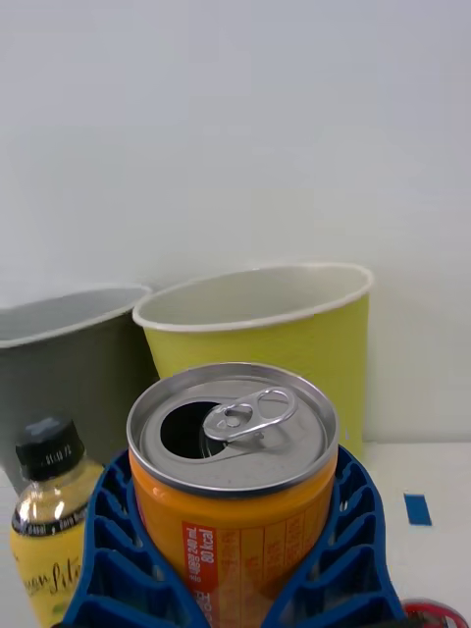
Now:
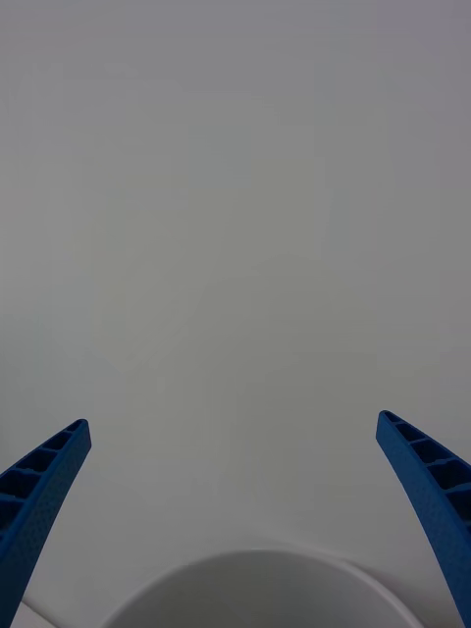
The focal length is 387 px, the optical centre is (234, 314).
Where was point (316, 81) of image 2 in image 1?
out of view
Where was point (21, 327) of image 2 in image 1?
out of view
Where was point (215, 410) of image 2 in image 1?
[26, 202]
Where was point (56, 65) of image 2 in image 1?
out of view
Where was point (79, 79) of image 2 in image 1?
out of view
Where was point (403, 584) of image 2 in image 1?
[143, 276]
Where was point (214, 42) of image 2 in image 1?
out of view
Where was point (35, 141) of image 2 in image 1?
out of view
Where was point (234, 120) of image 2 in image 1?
out of view
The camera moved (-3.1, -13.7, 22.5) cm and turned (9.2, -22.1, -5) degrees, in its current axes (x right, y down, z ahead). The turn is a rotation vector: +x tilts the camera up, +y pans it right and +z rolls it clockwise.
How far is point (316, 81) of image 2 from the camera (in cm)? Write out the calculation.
Same point in image 1: out of view, so can't triangulate
Depth ≈ 23.8 cm
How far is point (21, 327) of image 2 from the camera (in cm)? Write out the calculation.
Same point in image 1: out of view, so can't triangulate
Depth ≈ 39.4 cm
